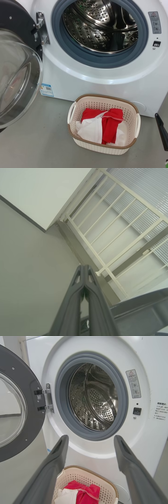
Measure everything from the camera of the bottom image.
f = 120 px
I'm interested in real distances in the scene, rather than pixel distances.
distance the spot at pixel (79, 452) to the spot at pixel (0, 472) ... 0.588 m
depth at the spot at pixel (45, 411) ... 0.558 m
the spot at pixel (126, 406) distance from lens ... 0.366 m
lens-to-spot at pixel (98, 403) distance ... 0.816 m
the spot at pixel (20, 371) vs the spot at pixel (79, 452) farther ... the spot at pixel (79, 452)
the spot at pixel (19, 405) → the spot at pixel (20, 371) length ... 0.128 m
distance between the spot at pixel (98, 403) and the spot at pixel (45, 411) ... 0.392 m
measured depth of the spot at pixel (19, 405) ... 0.473 m
